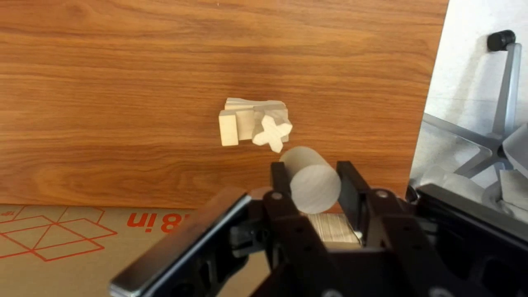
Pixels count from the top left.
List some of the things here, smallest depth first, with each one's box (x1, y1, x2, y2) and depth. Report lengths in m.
1. wooden block: [252, 110, 292, 153]; 0.231 m
2. wooden block: [219, 111, 238, 146]; 0.272 m
3. wooden block: [224, 98, 285, 110]; 0.306 m
4. cardboard box: [0, 205, 357, 297]; 0.321 m
5. gray office chair: [423, 30, 528, 212]; 1.016 m

